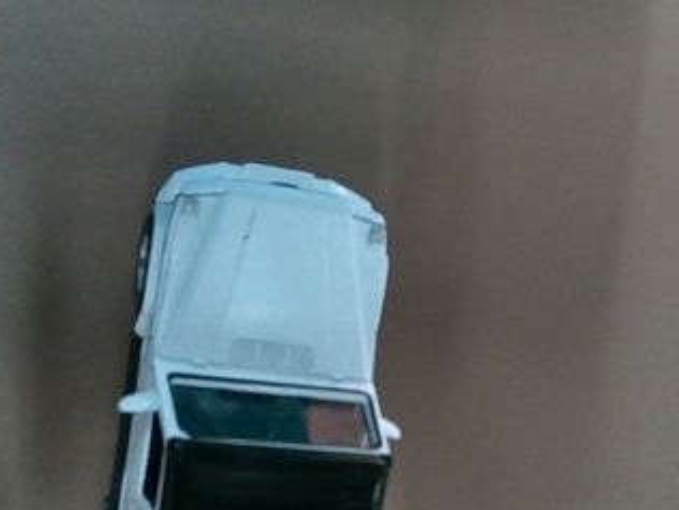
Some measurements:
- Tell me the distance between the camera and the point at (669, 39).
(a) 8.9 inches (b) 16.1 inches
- (a)
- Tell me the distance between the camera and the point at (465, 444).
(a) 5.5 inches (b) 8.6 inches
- (b)
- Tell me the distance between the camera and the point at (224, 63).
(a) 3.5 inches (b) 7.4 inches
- (b)
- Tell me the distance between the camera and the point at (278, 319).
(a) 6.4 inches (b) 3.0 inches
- (a)
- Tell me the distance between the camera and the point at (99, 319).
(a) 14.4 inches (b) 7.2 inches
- (b)
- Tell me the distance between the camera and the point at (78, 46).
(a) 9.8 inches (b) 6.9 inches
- (b)
